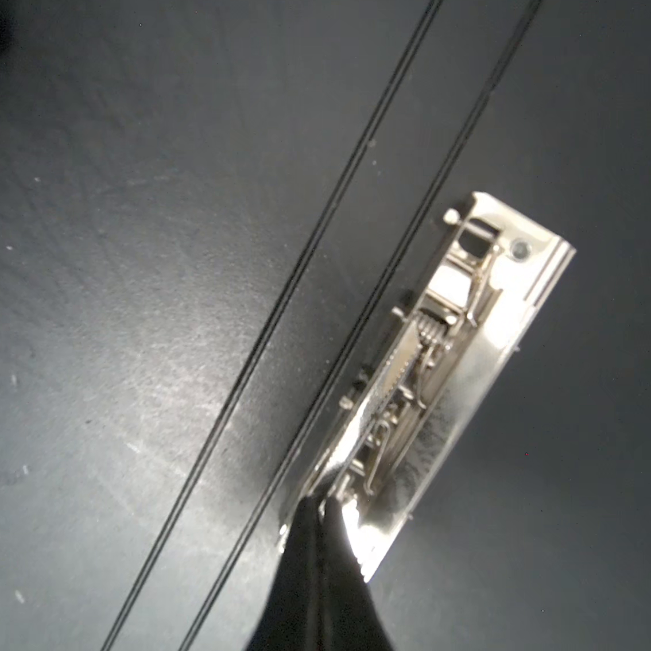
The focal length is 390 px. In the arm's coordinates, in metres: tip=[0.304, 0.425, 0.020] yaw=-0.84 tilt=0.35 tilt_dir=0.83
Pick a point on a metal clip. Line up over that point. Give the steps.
Metal clip: at (407, 407)
Going straight down, the gripper lands at: (318, 496)
Gap right in the picture ≈ 0.023 m
Gap up in the picture ≈ 0.024 m
Picture right, in the arm's axes = (cos(yaw), sin(yaw)) = (cos(-0.84), sin(-0.84)) = (0.667, -0.745)
Picture up, in the arm's axes = (-sin(yaw), cos(yaw)) = (0.745, 0.667)
Move = gap right × picture right + gap up × picture up = 0.023 × (0.667, -0.745) + 0.024 × (0.745, 0.667) = (0.033, -0.001) m
New position = tip + move = (0.304, 0.425) + (0.033, -0.001) = (0.337, 0.424) m
Distance to move = √(0.033² + (-0.001)²) = 0.033 m
Lined up before moving (within 0.02 m)? 0.033 ≥ 0.02, so no
